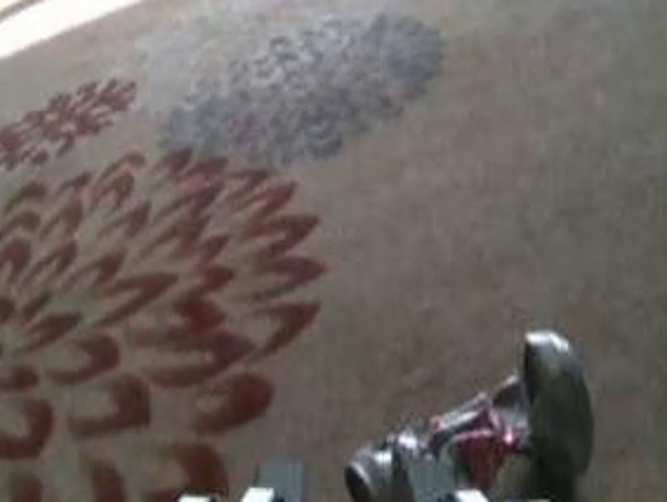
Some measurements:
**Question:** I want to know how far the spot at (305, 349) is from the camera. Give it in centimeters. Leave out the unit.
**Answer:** 49.8

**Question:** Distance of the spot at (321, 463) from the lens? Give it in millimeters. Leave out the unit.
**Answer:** 419

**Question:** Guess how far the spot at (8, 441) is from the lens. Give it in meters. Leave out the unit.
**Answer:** 0.512

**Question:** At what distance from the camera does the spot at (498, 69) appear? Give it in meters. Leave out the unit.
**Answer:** 0.726

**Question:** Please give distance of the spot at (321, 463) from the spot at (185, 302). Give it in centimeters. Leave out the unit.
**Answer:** 20.1

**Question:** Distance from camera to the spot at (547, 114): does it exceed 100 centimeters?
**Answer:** no

